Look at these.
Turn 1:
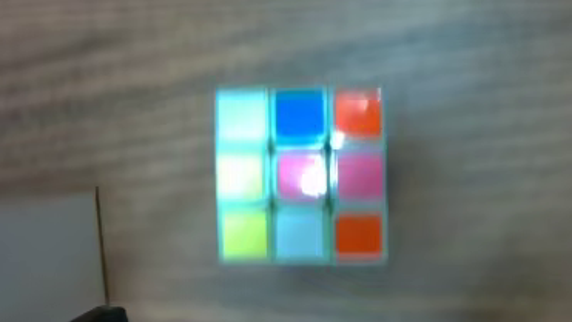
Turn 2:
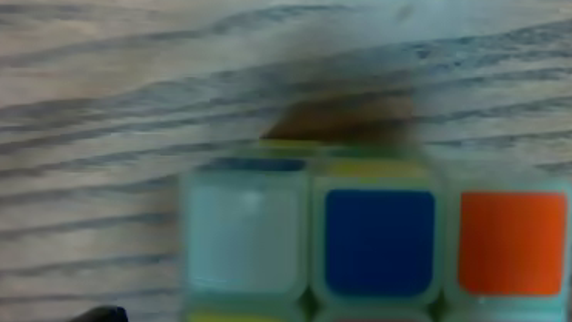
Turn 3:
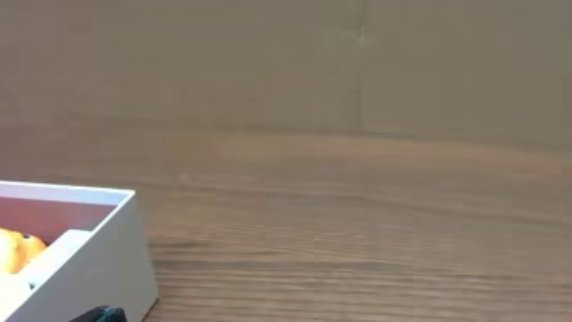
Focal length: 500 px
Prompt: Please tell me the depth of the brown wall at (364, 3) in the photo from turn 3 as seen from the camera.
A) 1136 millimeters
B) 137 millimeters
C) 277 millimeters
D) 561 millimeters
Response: D)

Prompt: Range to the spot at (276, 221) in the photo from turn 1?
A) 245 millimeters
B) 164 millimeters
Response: B)

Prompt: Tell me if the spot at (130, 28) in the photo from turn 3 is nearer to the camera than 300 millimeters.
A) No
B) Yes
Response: A)

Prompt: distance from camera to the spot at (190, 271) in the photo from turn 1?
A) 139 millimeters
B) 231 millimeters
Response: B)

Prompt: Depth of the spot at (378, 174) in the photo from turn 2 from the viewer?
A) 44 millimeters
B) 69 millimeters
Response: B)

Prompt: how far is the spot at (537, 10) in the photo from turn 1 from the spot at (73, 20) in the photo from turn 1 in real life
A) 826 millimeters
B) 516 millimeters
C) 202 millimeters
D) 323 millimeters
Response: C)

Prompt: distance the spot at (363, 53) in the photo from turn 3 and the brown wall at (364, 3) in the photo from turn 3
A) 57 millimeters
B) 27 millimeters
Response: A)

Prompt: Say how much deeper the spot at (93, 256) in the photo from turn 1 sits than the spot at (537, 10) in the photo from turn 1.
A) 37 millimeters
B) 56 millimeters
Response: A)

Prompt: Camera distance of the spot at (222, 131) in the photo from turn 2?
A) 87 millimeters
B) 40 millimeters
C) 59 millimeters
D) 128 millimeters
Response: D)

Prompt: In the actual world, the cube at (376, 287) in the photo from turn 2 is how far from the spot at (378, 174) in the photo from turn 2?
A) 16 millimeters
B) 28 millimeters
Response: A)

